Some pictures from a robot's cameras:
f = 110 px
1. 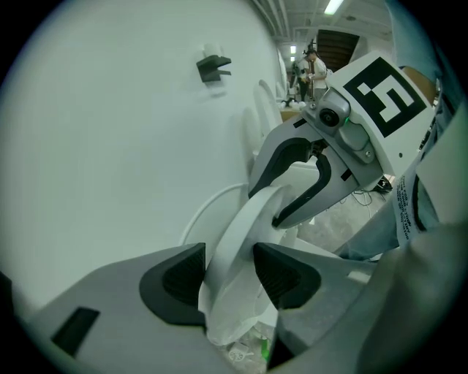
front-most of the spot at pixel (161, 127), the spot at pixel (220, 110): the spot at pixel (161, 127)
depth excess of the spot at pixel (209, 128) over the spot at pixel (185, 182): 6.9 cm
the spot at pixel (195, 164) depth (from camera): 47.0 cm
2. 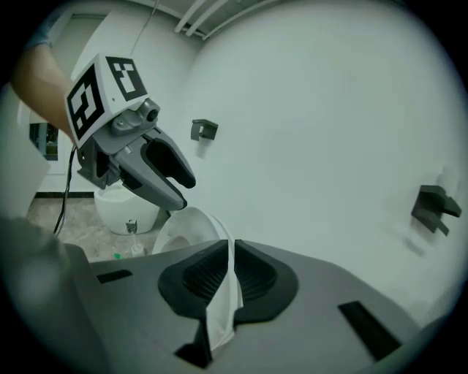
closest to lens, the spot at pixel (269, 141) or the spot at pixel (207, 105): the spot at pixel (269, 141)
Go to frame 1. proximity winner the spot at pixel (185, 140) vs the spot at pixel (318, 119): the spot at pixel (318, 119)
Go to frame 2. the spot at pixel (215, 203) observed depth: 66.3 cm
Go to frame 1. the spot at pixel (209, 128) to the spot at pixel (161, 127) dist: 24.9 cm
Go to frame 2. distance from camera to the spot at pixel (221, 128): 64.1 cm
